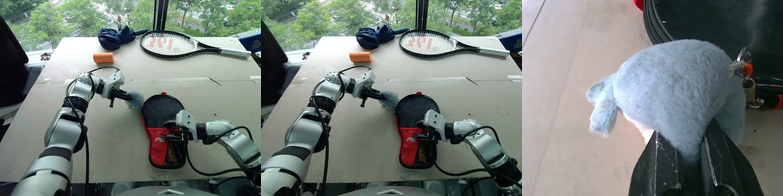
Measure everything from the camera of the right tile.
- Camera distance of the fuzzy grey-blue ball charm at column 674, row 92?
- The z-distance from the camera to the fuzzy grey-blue ball charm at column 674, row 92 is 7.0 centimetres.
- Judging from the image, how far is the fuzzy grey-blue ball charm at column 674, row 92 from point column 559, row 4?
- The real-world distance between the fuzzy grey-blue ball charm at column 674, row 92 and point column 559, row 4 is approximately 19.2 centimetres.
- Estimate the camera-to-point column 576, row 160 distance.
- In camera coordinates, point column 576, row 160 has a depth of 12.8 centimetres.
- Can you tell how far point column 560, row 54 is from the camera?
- In this image, the depth of point column 560, row 54 is roughly 17.7 centimetres.
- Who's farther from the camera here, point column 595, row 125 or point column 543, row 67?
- Out of point column 595, row 125 and point column 543, row 67, the one further from the camera is point column 543, row 67.
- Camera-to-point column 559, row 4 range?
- The distance from the camera to point column 559, row 4 is 21.0 centimetres.
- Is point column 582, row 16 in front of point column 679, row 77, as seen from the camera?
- no
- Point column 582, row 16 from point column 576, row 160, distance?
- The segment joining point column 582, row 16 and point column 576, row 160 has a length of 13.7 centimetres.
